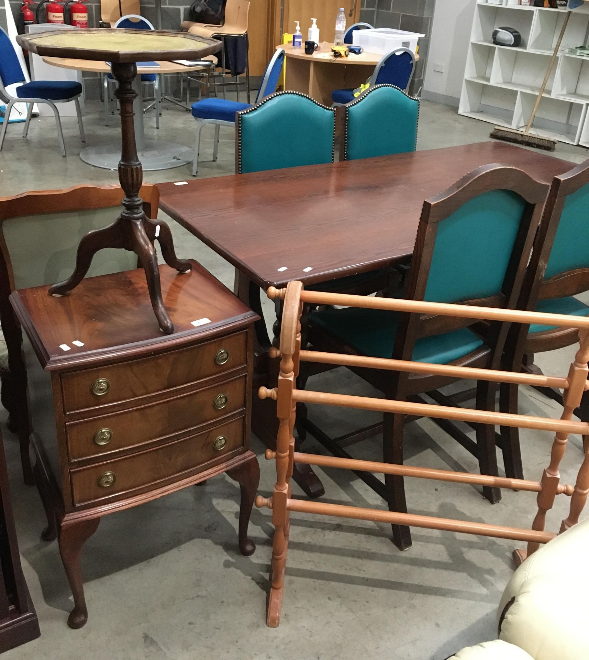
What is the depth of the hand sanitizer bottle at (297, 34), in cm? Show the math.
Opposite edges: (298, 21), (296, 47)
Real size ≈ 22.4 cm
Apparent size = √((298 - 296)² + (47 - 21)²) = 26 px
Focal length ≈ 670 px
Depth = focal length · real size / apparent size = 670 · 22.4 / 26 = 577.2 cm
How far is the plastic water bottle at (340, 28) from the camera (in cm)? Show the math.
Opposite edges: (342, 7), (338, 45)
Real size ≈ 31.4 cm
Apparent size = √((342 - 338)² + (45 - 7)²) = 38 px
Depth = focal length · real size / apparent size = 670 · 31.4 / 38 = 553.6 cm
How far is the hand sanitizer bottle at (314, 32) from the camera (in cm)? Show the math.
Opposite edges: (316, 18), (314, 43)
Real size ≈ 19.6 cm
Apparent size = √((316 - 314)² + (43 - 18)²) = 25 px
Depth = focal length · real size / apparent size = 670 · 19.6 / 25 = 525.3 cm
